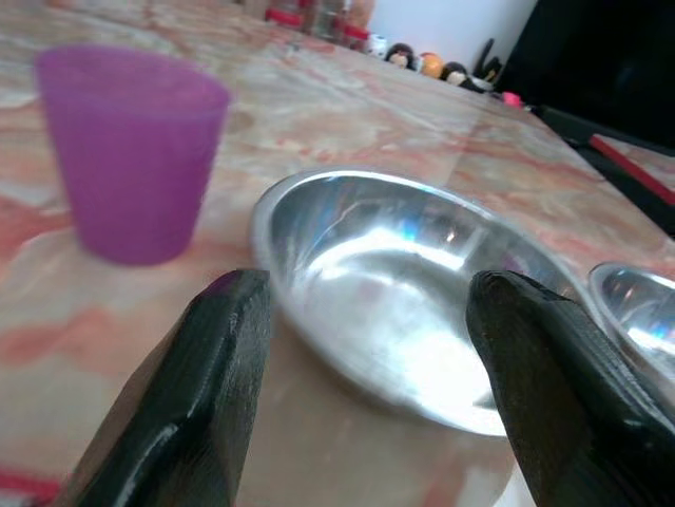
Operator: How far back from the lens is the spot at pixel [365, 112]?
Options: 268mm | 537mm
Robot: 537mm
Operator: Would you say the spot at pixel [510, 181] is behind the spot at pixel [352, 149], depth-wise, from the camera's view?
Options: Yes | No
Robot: Yes
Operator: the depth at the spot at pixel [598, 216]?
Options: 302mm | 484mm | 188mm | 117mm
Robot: 484mm
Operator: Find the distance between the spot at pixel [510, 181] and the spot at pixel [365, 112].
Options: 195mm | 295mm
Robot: 195mm
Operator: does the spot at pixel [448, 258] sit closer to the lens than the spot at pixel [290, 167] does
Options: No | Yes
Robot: Yes
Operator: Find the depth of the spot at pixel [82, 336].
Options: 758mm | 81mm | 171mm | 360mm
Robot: 171mm
